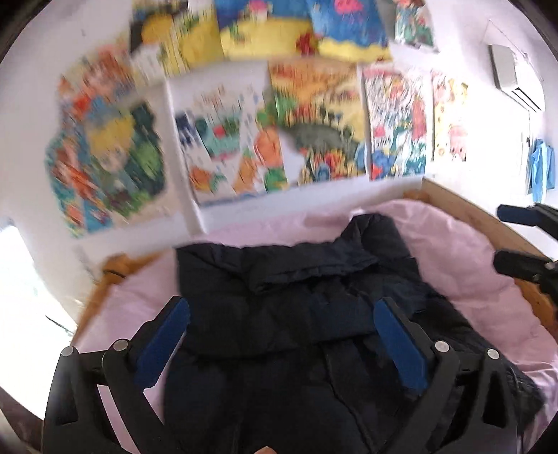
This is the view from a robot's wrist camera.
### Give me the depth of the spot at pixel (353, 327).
30.0 cm

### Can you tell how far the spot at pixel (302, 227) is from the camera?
57.4 cm

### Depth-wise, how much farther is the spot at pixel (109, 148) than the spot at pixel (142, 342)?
38.5 cm

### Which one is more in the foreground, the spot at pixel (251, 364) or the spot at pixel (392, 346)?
The spot at pixel (392, 346)

